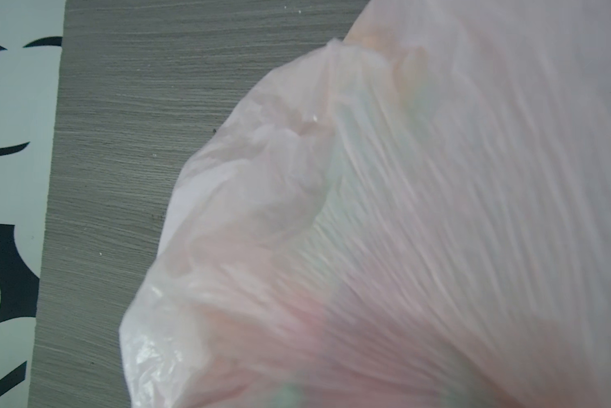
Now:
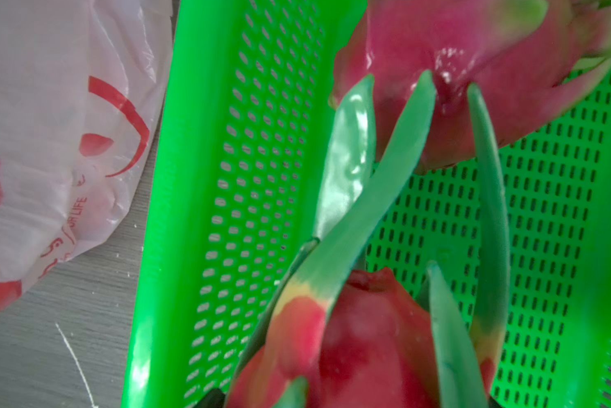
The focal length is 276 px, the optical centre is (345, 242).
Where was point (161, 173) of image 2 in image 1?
out of view
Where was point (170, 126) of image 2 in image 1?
out of view
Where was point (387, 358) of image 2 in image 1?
moved
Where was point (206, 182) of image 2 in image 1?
out of view
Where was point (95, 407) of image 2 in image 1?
out of view
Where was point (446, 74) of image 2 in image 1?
out of view
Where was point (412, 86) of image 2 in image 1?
out of view
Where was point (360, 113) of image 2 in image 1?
out of view
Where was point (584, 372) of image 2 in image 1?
out of view
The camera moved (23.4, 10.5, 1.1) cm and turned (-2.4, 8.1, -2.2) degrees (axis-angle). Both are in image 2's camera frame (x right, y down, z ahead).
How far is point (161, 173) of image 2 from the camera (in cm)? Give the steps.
In image 1: out of view, so can't triangulate
Estimated depth ≈ 10.3 cm
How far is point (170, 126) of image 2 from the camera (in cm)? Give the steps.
In image 1: out of view, so can't triangulate
Estimated depth ≈ 10.2 cm
